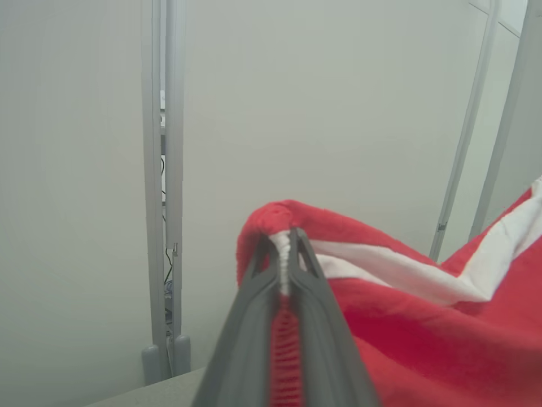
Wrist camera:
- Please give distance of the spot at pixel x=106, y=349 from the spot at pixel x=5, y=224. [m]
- Roughly 0.326 meters.
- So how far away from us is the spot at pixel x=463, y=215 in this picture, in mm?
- The depth is 1015 millimeters.
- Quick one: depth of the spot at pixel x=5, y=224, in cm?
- Around 47.9 centimeters.
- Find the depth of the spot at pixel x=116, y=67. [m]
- The camera is 0.487 meters from the spot at pixel x=116, y=67.
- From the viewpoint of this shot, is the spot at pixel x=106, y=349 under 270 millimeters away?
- No.
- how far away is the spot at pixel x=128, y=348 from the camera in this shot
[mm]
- It's roughly 639 millimeters from the lens.
